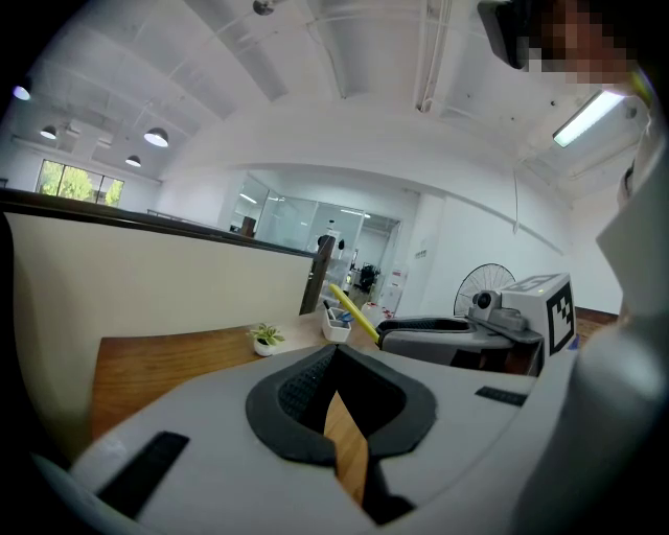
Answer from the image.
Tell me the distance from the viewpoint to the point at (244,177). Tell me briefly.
About 2.91 meters from the camera.

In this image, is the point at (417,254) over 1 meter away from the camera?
yes

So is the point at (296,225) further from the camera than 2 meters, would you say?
yes

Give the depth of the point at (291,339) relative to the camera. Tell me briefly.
Roughly 0.51 meters.

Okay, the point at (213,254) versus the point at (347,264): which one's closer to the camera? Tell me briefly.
It's the point at (213,254).

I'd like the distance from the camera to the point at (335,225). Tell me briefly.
The depth is 3.81 meters.

